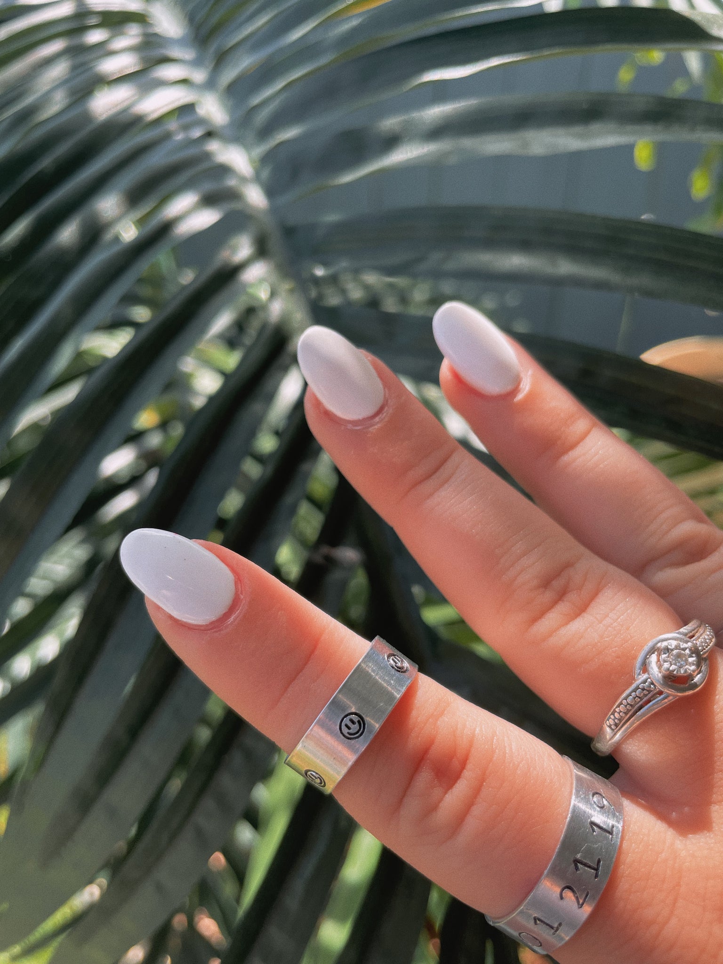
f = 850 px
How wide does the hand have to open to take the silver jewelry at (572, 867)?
0.6 cm.
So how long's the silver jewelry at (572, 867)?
1.9 cm.
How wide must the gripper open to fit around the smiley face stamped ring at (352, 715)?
0.6 cm.
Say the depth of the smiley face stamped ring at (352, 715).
8.9 cm.
